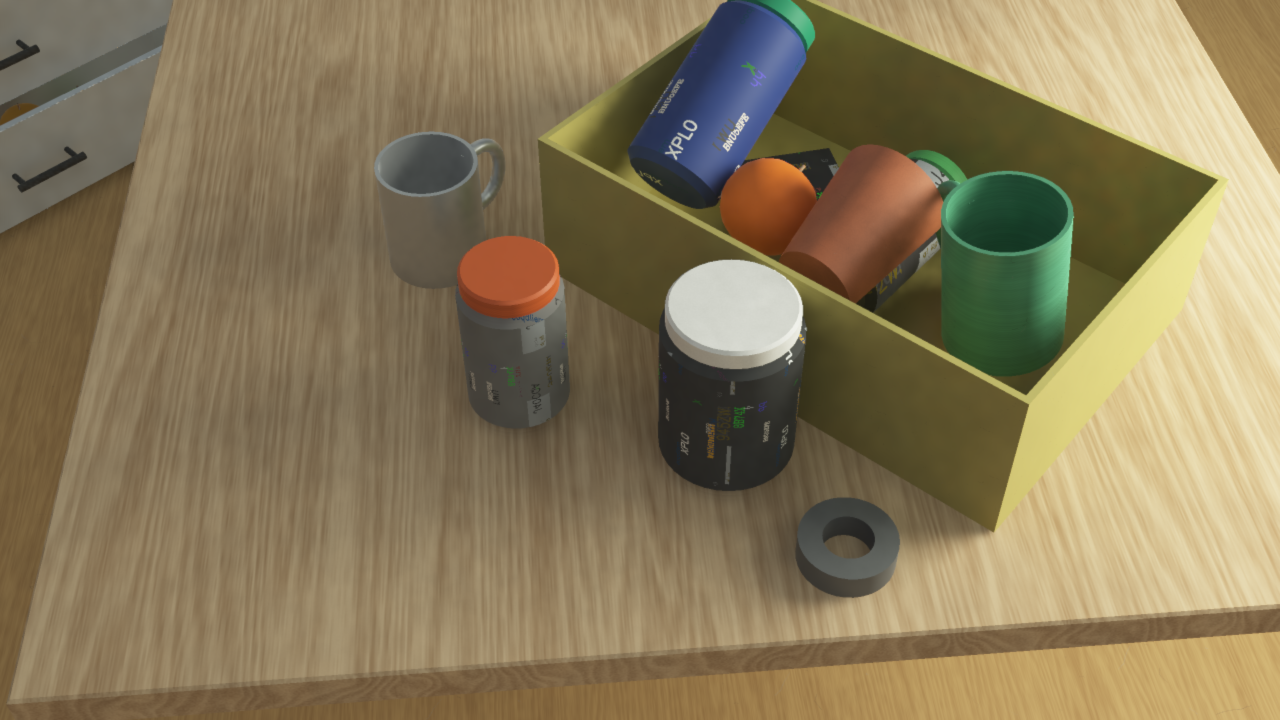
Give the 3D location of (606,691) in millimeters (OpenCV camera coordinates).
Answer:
(-35, 347, 1561)

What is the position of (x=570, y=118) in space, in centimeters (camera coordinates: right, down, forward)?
(-4.8, -16.7, 103.2)

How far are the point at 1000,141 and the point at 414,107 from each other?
1.569ft

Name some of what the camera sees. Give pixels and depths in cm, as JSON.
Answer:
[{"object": "jar", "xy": [513, 331], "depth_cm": 92.1}, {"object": "cup", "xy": [865, 222], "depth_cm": 94.0}]

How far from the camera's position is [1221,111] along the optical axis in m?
1.230

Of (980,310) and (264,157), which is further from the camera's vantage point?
(264,157)

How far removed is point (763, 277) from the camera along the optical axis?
90.7 cm

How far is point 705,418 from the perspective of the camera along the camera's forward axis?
90.4 cm

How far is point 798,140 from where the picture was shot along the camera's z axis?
47.31 inches

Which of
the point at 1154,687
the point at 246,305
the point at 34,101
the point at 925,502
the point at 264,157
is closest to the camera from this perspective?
the point at 925,502

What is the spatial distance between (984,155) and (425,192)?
0.416m

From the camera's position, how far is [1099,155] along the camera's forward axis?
1035 millimetres

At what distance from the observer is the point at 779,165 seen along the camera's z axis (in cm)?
101.2

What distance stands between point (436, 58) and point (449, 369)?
14.64 inches

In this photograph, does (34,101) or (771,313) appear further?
(34,101)

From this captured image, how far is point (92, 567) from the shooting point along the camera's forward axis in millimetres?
918

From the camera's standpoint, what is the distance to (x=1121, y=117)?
4.021 feet

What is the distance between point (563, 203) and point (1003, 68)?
1.491 feet
